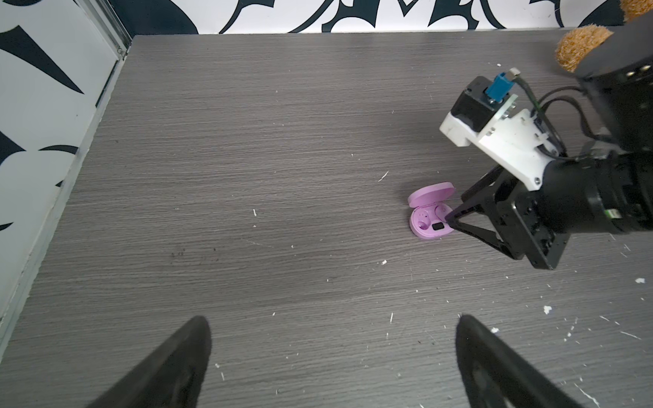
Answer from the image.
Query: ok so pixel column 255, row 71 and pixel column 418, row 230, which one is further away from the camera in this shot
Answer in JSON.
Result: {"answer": "pixel column 255, row 71"}
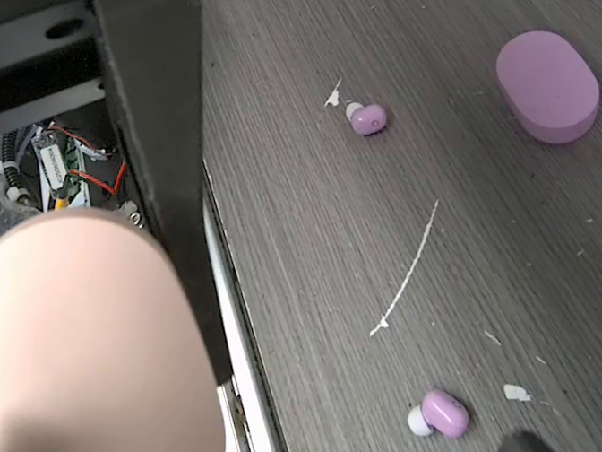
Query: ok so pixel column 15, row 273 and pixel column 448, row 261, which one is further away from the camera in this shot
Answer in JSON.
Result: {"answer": "pixel column 448, row 261"}
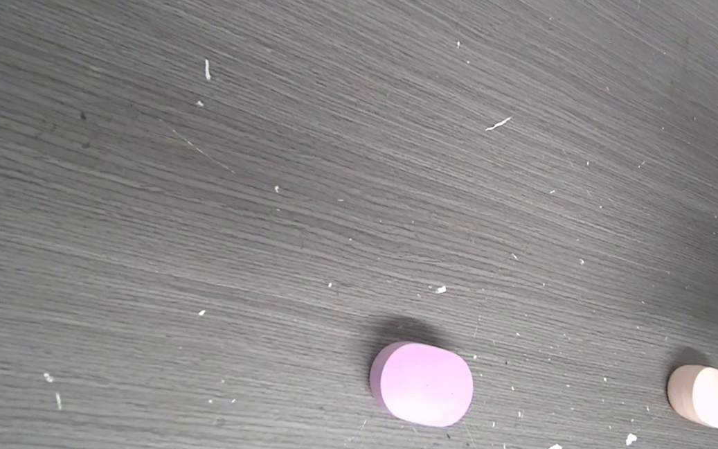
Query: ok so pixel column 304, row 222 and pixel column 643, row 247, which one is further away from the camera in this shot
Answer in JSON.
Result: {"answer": "pixel column 643, row 247"}
